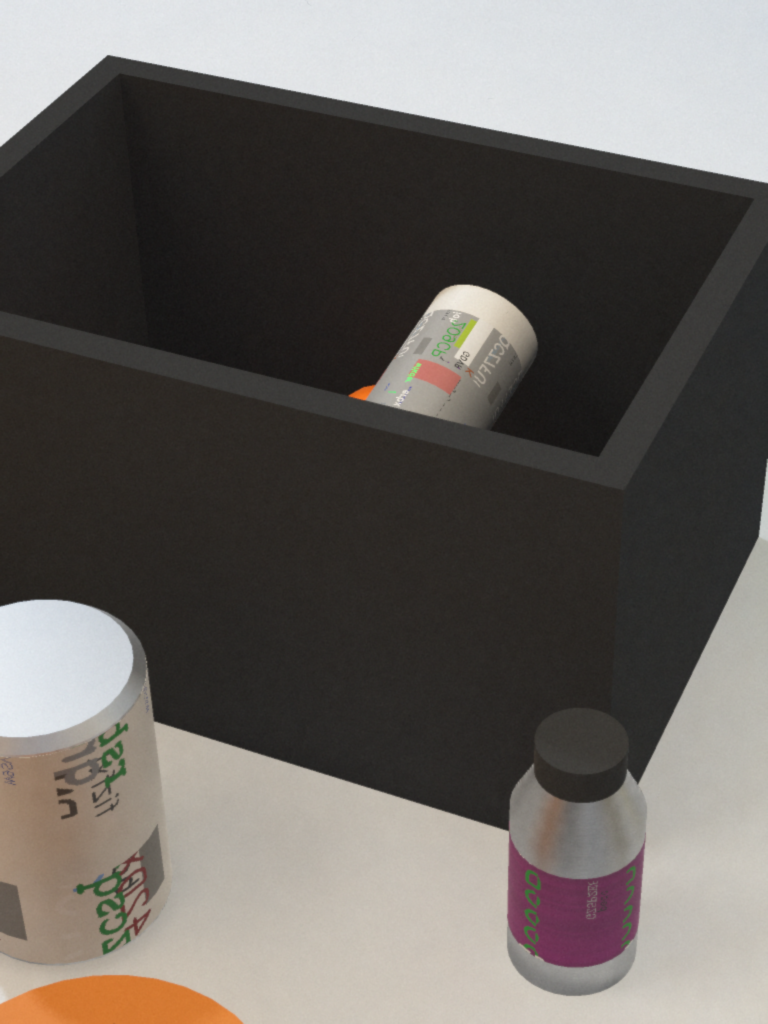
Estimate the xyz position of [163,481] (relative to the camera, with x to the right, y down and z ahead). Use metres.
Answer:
(-0.078, -0.011, 0.756)

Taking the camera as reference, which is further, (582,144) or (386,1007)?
(582,144)

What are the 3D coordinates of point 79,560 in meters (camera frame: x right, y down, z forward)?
(-0.113, 0.018, 0.800)

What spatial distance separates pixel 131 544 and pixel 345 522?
95 mm

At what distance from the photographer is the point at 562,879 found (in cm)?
69.4

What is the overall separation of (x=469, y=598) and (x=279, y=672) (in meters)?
0.10

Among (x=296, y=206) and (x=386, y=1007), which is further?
(x=296, y=206)

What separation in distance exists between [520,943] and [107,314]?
1.170ft

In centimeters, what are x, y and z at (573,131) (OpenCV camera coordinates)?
(10.6, -21.2, 120.0)

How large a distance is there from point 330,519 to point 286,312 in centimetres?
22.5

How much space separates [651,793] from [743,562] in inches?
5.42

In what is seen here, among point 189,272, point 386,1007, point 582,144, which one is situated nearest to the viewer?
point 386,1007

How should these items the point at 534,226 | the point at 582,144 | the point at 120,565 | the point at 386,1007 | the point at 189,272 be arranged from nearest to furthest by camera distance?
the point at 386,1007 → the point at 120,565 → the point at 534,226 → the point at 189,272 → the point at 582,144

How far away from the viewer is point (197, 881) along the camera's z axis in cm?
77.4

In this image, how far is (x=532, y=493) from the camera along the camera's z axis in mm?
688

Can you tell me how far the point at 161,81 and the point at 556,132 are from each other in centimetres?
36.2

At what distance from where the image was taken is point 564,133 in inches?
47.16

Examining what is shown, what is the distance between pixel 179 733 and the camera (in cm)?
83.3

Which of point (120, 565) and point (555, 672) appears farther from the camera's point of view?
point (120, 565)

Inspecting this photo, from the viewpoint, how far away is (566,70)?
4.123ft

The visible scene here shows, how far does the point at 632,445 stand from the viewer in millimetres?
689

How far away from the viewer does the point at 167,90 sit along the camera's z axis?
0.89 metres

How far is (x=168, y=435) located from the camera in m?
0.74
